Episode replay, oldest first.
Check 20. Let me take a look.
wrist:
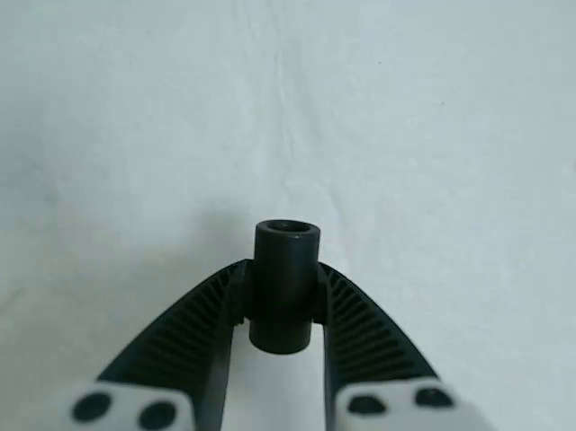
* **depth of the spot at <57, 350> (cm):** 14.9
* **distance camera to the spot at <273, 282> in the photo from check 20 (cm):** 12.0
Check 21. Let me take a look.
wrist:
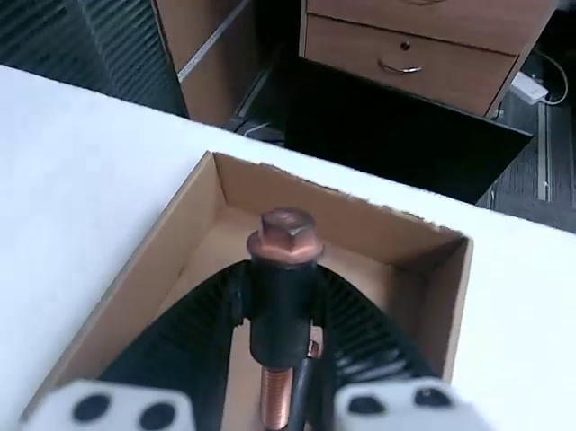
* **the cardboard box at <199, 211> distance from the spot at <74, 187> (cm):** 10.5
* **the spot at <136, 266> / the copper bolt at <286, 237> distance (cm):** 12.1
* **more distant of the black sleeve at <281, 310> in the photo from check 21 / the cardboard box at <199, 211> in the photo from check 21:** cardboard box
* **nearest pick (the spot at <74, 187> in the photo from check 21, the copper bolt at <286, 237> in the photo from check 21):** copper bolt at <286, 237> in the photo from check 21
